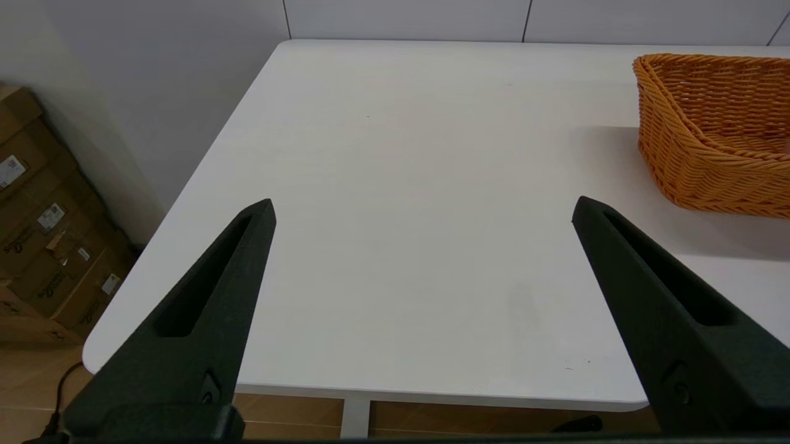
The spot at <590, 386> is 0 millimeters above the work surface.
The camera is 270 millimeters above the work surface.
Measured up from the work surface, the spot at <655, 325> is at 194 millimeters.
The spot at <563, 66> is 0 millimeters above the work surface.
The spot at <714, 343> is 205 millimeters above the work surface.
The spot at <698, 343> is 203 millimeters above the work surface.
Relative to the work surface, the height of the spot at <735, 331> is 204 millimeters.
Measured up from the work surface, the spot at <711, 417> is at 198 millimeters.
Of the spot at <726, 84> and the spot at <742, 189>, the spot at <726, 84> is higher.
